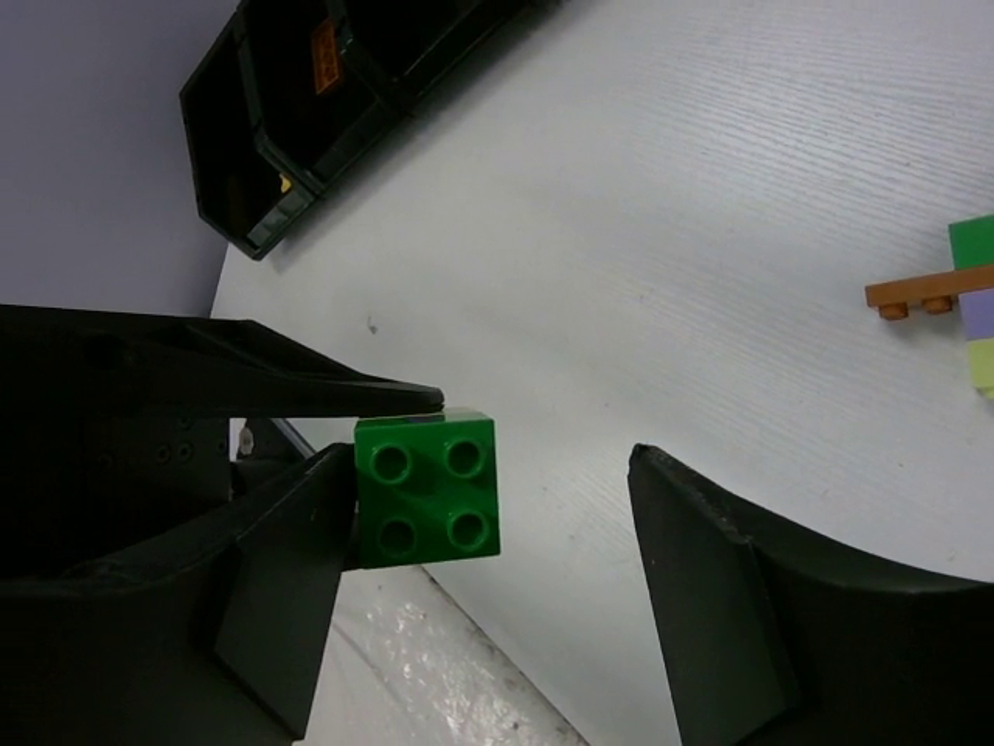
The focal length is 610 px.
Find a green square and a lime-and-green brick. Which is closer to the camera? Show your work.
Green square: at (426, 467), depth ≈ 13.5 cm
Lime-and-green brick: at (982, 348), depth ≈ 23.5 cm
Compare the depths: 13.5 < 23.5
Answer: green square
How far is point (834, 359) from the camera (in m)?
0.29
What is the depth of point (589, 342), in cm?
38.6
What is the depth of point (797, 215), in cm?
30.8
